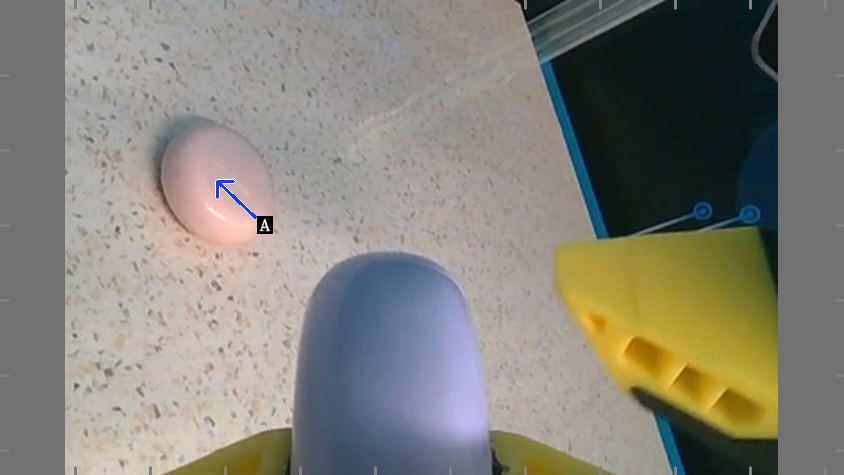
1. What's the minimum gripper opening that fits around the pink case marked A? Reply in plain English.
The pink case marked A has a width of 1.9 inches.
